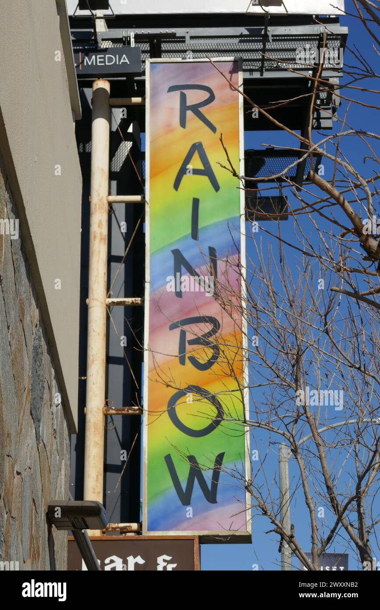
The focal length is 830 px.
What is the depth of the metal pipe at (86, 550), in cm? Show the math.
Edges: (77, 529), (94, 571)
Actual span ≈ 35.0 cm
Span in the image = √((94 - 77)² + (571 - 529)²) = 45 px
Depth = focal length × actual span / span in the image = 830 × 35.0 / 45 = 645.6 cm
